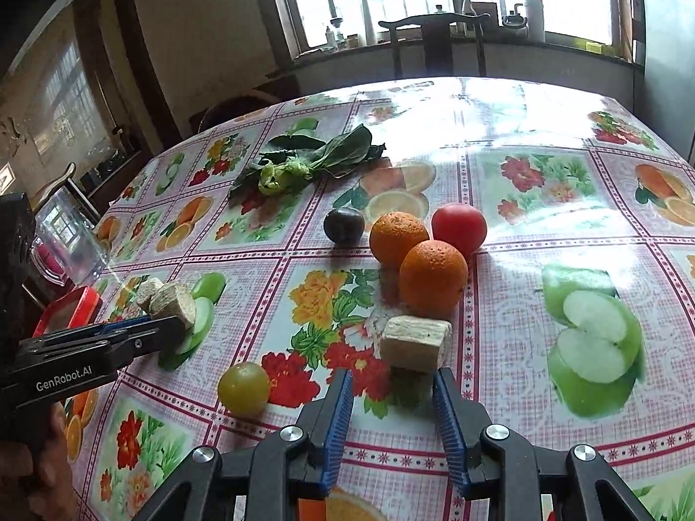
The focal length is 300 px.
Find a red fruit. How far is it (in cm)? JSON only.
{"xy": [457, 223], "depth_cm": 16.3}
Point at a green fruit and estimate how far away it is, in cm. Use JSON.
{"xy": [242, 386], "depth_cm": 12.2}
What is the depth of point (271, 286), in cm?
19.0
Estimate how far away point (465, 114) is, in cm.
27.1
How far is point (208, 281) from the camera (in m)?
0.21
